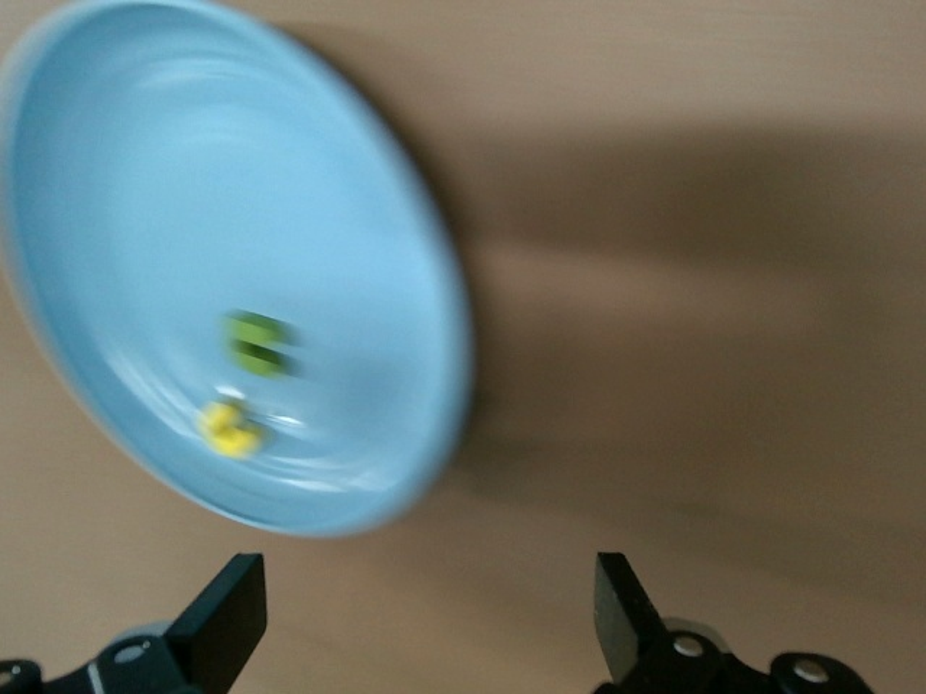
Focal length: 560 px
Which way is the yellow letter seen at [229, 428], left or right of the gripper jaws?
left

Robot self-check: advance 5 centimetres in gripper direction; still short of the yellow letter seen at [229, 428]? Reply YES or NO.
YES

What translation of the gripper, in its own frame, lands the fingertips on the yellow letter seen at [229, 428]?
9.5 centimetres to the left, 2.2 centimetres up, 8.4 centimetres forward

